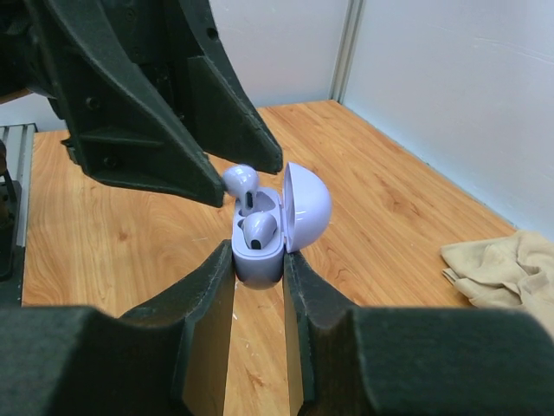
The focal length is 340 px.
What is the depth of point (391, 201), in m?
0.588
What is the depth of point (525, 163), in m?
0.560
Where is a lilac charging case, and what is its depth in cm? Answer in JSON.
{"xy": [303, 216], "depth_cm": 12.1}
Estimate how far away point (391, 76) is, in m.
0.776
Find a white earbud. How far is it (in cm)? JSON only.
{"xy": [241, 179], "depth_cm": 13.7}
